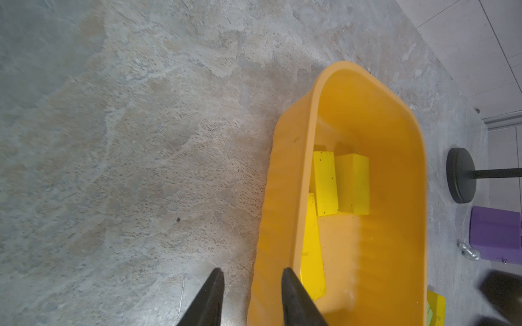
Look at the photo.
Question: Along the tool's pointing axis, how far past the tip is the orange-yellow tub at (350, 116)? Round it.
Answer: 6 in

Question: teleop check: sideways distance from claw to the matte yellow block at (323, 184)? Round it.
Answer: 3 in right

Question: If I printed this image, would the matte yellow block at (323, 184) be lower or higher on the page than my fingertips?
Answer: higher

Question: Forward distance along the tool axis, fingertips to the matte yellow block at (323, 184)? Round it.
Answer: 4 in

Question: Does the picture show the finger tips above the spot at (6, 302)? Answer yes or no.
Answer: yes

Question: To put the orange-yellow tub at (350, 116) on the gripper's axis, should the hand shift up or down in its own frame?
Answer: up

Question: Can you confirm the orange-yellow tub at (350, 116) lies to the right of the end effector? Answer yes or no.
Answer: yes

